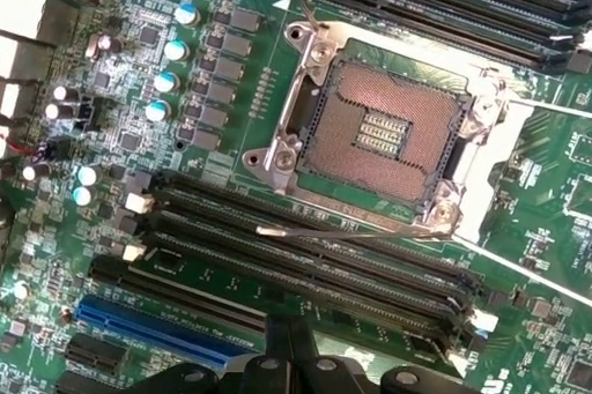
Could you tell me whether the bare CPU socket located at 384,132 would fit into a gap 4 centimeters wide? True or false?
Answer: False.
